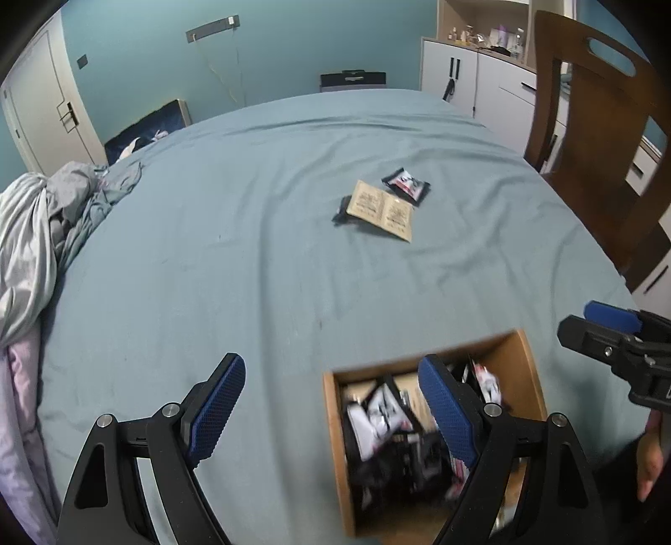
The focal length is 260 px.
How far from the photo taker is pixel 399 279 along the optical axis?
0.978ft

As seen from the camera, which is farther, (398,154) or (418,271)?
(398,154)

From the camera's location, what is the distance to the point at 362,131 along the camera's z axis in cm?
51.6

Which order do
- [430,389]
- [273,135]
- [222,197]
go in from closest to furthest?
[430,389] < [222,197] < [273,135]

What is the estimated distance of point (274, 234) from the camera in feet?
1.143

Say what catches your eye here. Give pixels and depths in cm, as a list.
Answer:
- blue-sheeted bed (251, 251): 33.3 cm
- tan twin sachet (381, 209): 33.5 cm

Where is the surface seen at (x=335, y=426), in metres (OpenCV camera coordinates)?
(0.002, 0.094, 0.156)

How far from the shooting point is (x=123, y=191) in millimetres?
480

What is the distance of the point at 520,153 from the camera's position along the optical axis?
0.872 m

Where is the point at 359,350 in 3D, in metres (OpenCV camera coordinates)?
(0.026, 0.065, 0.257)

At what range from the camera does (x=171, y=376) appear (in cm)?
24.3

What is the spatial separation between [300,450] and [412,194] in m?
0.368

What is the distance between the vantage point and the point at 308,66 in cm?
119.3

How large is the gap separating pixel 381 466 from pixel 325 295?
19.0 cm

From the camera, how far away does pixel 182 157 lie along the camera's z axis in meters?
0.545

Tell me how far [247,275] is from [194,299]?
0.077m

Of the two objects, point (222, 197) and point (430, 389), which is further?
point (222, 197)

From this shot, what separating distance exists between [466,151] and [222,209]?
0.509 m
